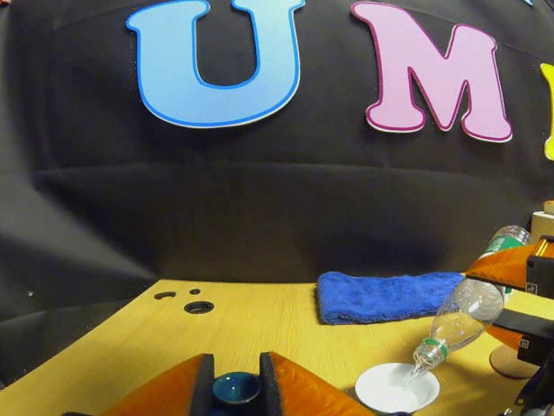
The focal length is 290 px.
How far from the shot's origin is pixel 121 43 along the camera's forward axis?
1.267 feet

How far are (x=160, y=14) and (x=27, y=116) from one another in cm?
36.9

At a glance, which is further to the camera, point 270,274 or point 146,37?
point 270,274

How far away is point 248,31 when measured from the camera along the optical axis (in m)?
0.40

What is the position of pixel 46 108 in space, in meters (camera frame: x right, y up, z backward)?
(-0.456, 0.243, -0.408)

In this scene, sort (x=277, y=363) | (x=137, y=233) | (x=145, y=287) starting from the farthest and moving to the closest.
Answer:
1. (x=145, y=287)
2. (x=137, y=233)
3. (x=277, y=363)

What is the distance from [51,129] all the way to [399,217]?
2.330ft

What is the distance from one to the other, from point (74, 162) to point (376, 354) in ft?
2.09

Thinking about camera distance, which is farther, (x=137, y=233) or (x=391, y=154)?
(x=137, y=233)

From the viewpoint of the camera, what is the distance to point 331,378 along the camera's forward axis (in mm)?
269

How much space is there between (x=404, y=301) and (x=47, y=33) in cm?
95.3

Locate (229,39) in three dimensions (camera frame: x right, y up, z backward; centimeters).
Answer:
(-6.6, 32.5, -40.0)

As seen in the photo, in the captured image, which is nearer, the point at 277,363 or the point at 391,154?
the point at 277,363

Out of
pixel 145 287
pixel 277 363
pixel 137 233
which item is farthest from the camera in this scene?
pixel 145 287

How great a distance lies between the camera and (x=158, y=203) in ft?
1.65

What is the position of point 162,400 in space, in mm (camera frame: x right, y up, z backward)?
(-43, -89, -84)

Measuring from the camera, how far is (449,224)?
0.50 meters

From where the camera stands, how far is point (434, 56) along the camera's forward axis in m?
0.40

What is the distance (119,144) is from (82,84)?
168mm

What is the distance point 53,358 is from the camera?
0.23 m

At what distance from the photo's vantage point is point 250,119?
0.43 m

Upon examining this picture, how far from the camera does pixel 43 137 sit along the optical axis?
16.72 inches

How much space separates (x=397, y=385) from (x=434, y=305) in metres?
0.24
